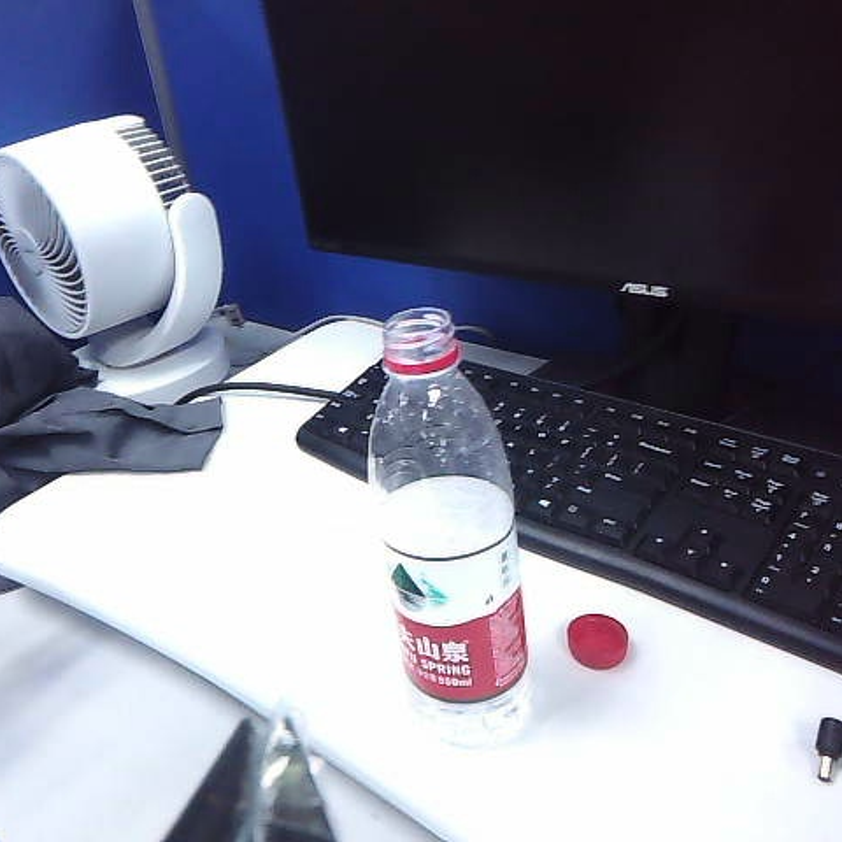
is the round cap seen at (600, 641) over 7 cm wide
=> no
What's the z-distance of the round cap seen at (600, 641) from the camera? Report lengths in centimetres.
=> ~44.3 cm
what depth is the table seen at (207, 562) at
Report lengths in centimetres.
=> ~56.5 cm
